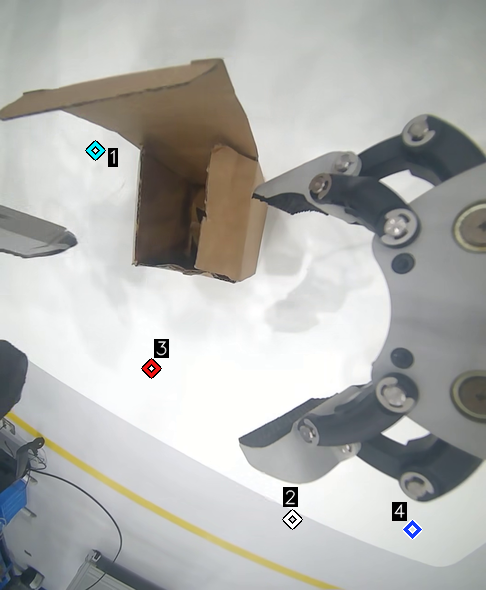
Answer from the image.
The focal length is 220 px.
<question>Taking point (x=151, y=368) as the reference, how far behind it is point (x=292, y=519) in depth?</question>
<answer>93.3 cm</answer>
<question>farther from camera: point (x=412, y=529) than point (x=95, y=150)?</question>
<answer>Yes</answer>
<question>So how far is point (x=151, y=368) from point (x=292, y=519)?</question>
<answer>153.4 cm</answer>
